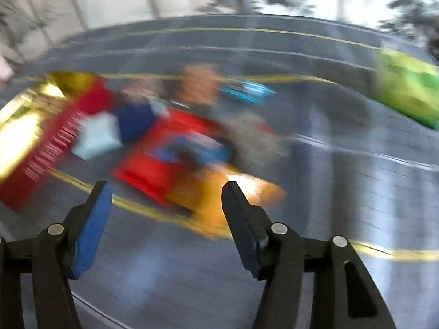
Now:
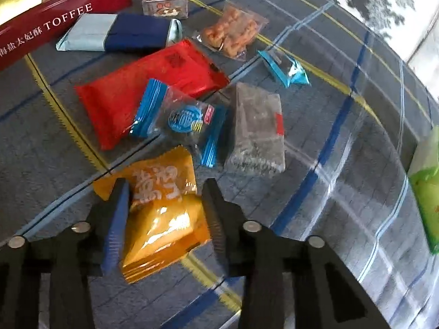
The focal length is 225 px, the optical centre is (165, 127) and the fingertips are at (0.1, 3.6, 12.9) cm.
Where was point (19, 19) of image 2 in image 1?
[32, 147]
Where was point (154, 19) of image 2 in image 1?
[135, 103]
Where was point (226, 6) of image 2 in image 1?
[181, 69]
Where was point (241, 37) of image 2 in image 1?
[204, 86]
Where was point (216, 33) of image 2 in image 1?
[186, 93]
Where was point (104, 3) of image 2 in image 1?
[93, 108]
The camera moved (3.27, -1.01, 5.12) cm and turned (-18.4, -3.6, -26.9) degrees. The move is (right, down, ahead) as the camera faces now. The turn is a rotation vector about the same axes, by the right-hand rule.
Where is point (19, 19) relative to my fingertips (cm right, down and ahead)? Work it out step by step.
Same point in image 1: (32, 147)
Lens distortion: too large to triangulate
Depth by eye ≈ 18.0 cm
Right of the camera ≈ -15.3 cm
Down from the camera ≈ -11.3 cm
Offset = (right, down, depth) − fingertips = (-15.3, -11.3, 18.0) − (0.1, 3.6, 12.9) = (-15.4, -14.9, 5.1) cm
Between the fingers? no
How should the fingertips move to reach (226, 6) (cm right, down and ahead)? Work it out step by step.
Same point in image 1: (181, 69)
Lens distortion: too large to triangulate
Depth by eye ≈ 22.9 cm
Right of the camera ≈ 7.2 cm
Down from the camera ≈ -14.1 cm
Offset = (right, down, depth) − fingertips = (7.2, -14.1, 22.9) − (0.1, 3.6, 12.9) = (7.1, -17.7, 10.0) cm
Between the fingers? no
